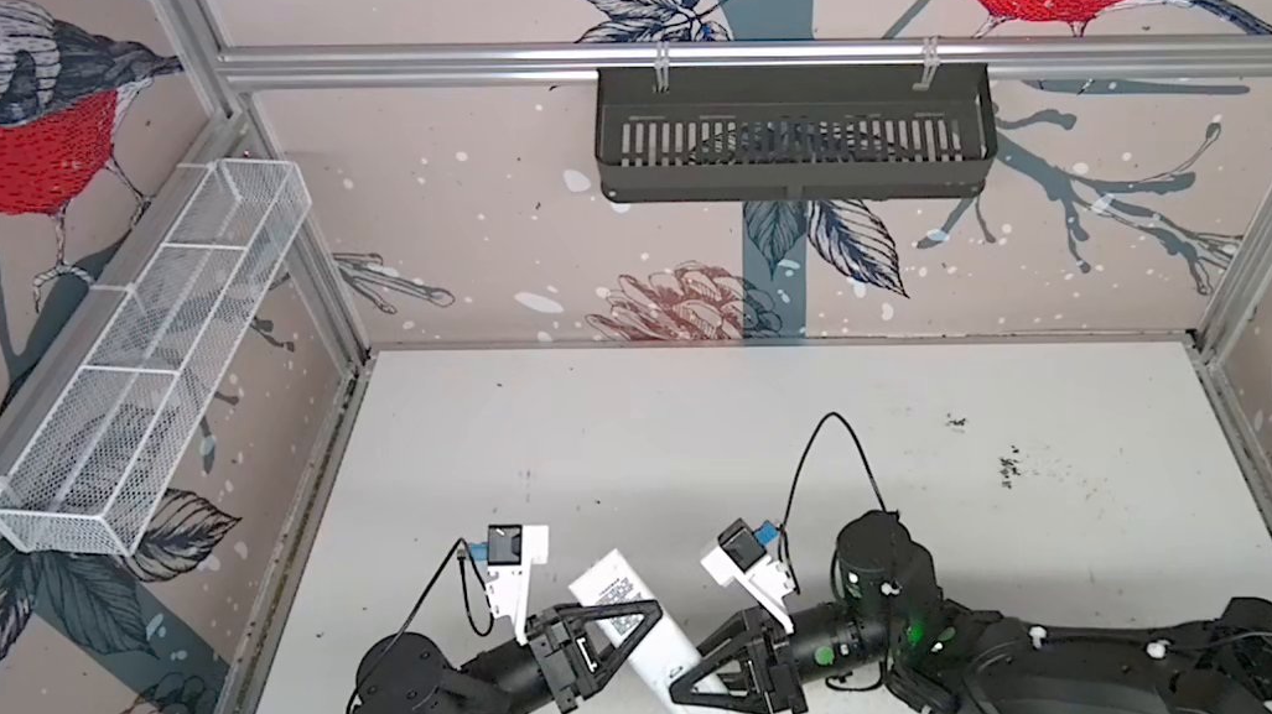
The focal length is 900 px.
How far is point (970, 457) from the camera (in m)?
1.126
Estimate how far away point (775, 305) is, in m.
1.256
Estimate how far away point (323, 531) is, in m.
1.073
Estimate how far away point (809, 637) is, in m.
0.713
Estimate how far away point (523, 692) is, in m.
0.672
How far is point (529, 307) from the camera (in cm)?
125.8
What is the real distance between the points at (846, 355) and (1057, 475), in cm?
33.1
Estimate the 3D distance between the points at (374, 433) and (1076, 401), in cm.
92.0
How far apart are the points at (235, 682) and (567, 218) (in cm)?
66.2
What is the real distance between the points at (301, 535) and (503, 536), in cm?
56.9
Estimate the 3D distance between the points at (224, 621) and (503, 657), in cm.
50.9
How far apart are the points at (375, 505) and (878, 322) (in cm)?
70.6
